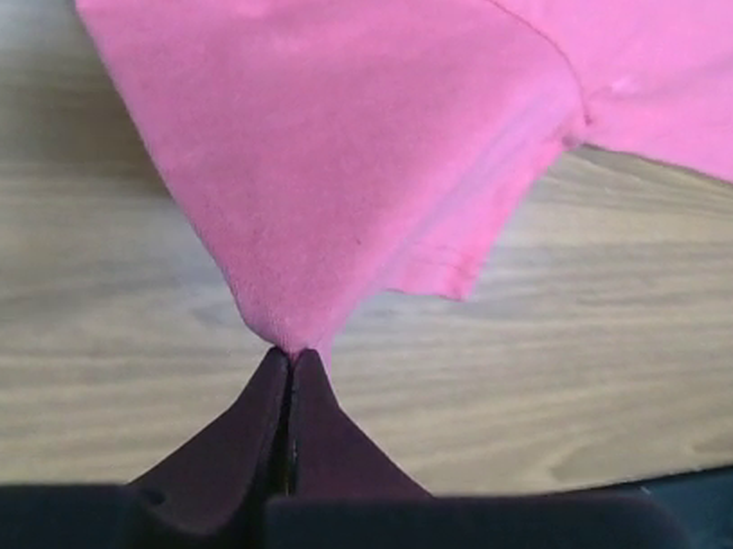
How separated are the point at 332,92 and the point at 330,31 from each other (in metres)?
0.02

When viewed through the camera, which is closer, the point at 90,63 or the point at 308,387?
the point at 308,387

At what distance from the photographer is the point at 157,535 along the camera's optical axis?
0.04 metres

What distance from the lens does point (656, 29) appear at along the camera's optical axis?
31.0 cm

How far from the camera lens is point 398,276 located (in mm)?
291

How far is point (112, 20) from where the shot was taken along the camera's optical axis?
0.21 m

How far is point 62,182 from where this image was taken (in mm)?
228

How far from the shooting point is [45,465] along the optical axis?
10.10 inches

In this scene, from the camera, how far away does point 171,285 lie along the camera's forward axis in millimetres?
256

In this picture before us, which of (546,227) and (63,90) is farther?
(546,227)

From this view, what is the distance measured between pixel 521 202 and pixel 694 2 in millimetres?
115

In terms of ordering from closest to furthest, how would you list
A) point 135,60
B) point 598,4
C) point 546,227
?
point 135,60, point 598,4, point 546,227

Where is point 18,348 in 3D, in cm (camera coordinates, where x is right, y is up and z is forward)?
(-12.2, -2.6, 23.9)

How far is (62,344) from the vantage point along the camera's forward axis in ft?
0.80

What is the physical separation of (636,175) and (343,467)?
0.29 meters

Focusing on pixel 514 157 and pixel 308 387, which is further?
pixel 514 157

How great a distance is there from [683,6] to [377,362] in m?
0.20

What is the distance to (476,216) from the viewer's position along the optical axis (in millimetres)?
299

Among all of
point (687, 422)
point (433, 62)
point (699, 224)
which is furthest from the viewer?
point (687, 422)

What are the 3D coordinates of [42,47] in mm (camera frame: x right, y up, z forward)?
(-101, 71, 213)

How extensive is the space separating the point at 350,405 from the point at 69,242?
0.14m

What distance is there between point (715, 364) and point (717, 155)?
127 millimetres

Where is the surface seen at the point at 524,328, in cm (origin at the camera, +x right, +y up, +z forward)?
(7.5, -2.6, 34.0)
